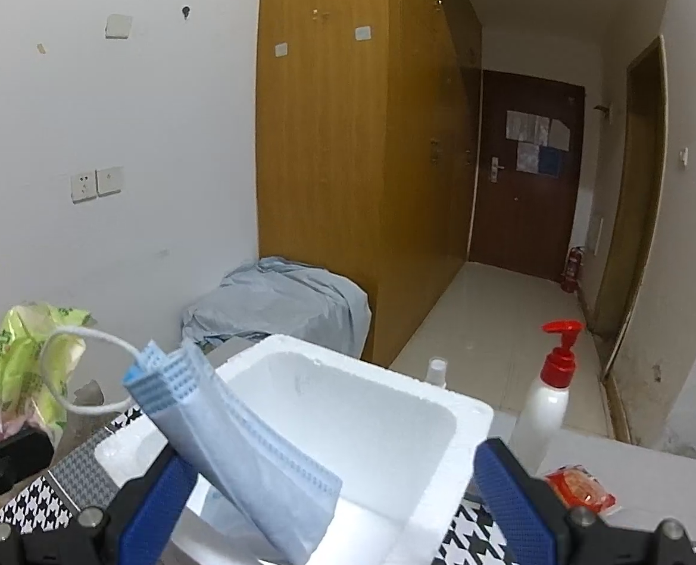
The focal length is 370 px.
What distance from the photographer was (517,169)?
3216 mm

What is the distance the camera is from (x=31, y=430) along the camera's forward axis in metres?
0.090

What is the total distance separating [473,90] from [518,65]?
78.1 centimetres

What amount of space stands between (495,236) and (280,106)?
9.159ft

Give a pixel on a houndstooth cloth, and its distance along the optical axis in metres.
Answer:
[490,553], 0.242 metres

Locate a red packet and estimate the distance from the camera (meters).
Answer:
[579,487], 0.278 meters

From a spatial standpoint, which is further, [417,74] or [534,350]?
[534,350]

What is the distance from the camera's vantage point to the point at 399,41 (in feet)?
3.921

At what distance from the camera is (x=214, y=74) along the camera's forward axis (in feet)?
3.852

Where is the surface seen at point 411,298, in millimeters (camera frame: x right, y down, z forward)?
(339, 84, 1945)

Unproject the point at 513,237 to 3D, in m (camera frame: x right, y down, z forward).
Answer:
(1.670, -0.506, 3.431)

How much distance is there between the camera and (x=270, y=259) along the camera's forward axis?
1622 mm

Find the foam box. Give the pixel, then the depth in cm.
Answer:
[412, 535], 12.4 cm

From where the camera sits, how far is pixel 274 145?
1451 mm

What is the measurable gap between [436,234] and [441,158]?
0.474 meters

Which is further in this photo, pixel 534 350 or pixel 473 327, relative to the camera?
pixel 473 327

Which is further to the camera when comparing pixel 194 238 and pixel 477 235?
pixel 477 235

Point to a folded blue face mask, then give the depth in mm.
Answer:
(246,452), 100 mm

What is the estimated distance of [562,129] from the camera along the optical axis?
9.420 feet

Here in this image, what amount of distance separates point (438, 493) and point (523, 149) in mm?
3708

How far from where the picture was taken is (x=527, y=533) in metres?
0.065
